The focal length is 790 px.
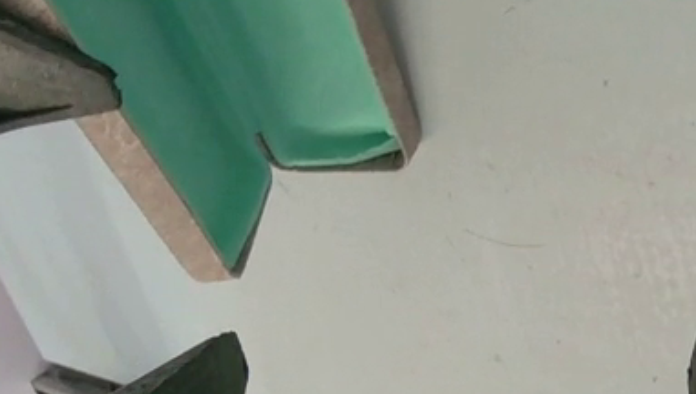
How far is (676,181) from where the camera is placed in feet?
0.769

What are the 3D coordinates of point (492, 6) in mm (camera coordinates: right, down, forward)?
(48, -63, 261)

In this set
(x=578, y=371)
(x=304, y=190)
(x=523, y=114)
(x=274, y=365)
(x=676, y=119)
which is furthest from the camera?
(x=274, y=365)

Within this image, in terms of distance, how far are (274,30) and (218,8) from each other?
0.021 metres

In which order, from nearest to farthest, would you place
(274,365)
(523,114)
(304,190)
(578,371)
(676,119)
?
(676,119) < (523,114) < (578,371) < (304,190) < (274,365)

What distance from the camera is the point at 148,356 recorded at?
62.2 centimetres

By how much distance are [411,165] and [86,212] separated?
0.332m

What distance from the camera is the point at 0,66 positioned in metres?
0.234

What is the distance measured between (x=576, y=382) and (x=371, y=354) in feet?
0.410

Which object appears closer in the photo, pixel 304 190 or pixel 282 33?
pixel 282 33

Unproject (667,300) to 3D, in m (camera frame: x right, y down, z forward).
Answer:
(0.108, 0.035, 0.253)

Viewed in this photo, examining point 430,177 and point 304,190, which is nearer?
point 430,177

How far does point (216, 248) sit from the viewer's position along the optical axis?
284 mm

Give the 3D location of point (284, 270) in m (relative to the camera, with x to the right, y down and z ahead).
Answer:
(-0.032, 0.040, 0.427)

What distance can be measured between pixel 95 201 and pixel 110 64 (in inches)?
12.65

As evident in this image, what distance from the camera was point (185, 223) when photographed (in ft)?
0.918

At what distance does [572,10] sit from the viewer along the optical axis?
0.239 metres

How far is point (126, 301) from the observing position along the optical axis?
1.983 ft

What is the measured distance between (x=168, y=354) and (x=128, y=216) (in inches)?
4.70

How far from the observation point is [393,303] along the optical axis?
368 mm

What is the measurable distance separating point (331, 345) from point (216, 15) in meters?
0.194

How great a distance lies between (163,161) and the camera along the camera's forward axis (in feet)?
0.886
